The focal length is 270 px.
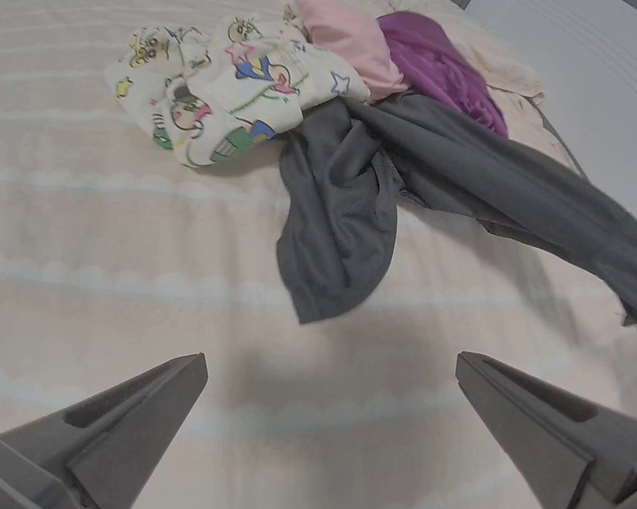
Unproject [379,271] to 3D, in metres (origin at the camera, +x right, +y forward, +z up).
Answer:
(0.044, 0.196, -0.012)

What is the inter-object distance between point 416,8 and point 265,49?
59.2 cm

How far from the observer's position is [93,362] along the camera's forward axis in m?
0.13

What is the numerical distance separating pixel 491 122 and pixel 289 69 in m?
0.20

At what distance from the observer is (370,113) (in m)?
0.21

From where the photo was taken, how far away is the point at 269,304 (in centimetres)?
17.9

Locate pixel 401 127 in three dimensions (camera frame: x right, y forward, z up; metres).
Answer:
(0.067, 0.201, 0.102)

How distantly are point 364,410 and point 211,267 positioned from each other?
13.7 centimetres

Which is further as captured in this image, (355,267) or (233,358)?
(355,267)

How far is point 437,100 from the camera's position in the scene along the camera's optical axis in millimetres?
229

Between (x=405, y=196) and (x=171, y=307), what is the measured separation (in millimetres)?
225

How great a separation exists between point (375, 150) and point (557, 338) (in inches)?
11.20

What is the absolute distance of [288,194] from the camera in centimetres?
22.1

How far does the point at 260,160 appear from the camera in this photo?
8.95 inches

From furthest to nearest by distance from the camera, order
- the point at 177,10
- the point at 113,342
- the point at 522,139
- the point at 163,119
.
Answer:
the point at 522,139 > the point at 177,10 > the point at 163,119 > the point at 113,342

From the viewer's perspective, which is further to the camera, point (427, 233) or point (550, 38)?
point (550, 38)

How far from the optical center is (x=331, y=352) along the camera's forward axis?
6.93 inches

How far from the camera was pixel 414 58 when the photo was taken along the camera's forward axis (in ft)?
0.74

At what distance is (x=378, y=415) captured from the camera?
0.16 meters

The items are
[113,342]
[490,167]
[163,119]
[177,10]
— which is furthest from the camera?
[177,10]

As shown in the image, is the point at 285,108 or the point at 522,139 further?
the point at 522,139

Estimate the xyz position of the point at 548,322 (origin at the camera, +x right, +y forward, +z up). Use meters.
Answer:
(0.251, 0.242, -0.082)

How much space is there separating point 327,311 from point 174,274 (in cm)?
10.4
